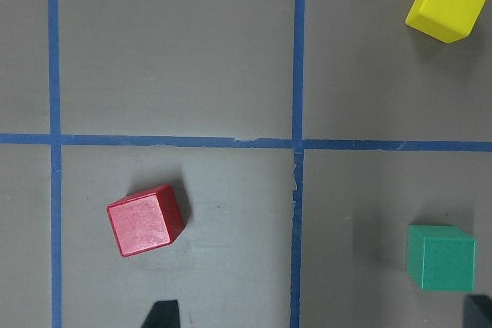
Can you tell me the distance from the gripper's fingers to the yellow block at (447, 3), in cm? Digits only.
33

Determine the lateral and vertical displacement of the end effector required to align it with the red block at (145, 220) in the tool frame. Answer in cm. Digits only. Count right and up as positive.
(-14, -4)

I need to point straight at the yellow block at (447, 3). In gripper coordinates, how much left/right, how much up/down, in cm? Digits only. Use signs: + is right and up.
(+13, +15)

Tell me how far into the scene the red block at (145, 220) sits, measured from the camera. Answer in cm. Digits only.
42

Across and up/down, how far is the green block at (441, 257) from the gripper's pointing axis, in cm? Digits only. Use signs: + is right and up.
(+13, -8)

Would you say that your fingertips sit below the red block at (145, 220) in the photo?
yes

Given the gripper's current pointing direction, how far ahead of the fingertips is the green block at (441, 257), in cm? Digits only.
26

